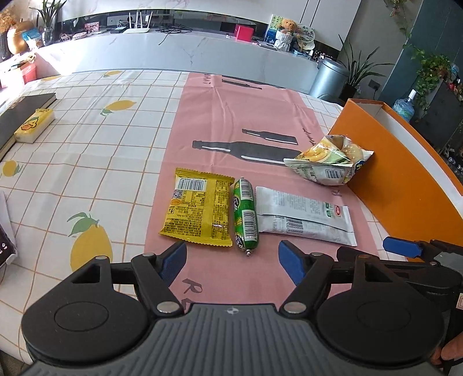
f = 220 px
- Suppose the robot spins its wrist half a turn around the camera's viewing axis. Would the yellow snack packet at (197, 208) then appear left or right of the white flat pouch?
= right
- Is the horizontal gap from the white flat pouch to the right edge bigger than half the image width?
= no
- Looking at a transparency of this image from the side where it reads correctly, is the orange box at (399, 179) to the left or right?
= right
